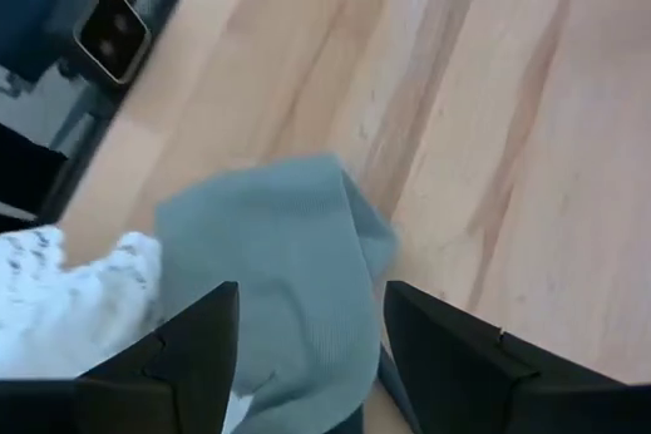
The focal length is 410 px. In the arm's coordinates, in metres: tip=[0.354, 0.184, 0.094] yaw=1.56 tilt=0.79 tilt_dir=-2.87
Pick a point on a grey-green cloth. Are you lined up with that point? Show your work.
Grey-green cloth: at (282, 289)
Going straight down, the gripper lands at: (340, 330)
Error right in the picture ≈ -0.023 m
Error up in the picture ≈ 0.018 m
Picture right, in the arm's axes = (cos(yaw), sin(yaw)) = (cos(1.56), sin(1.56)) = (0.011, 1.000)
Picture up, in the arm's axes = (-sin(yaw), cos(yaw)) = (-1.000, 0.011)
Move = error right × picture right + error up × picture up = -0.023 × (0.011, 1.000) + 0.018 × (-1.000, 0.011) = (-0.018, -0.023) m
New position = tip + move = (0.354, 0.184) + (-0.018, -0.023) = (0.336, 0.161) m
Distance to move = √((-0.018)² + (-0.023)²) = 0.029 m
Lined up (within 0.02 m)? 0.029 ≥ 0.02, so no
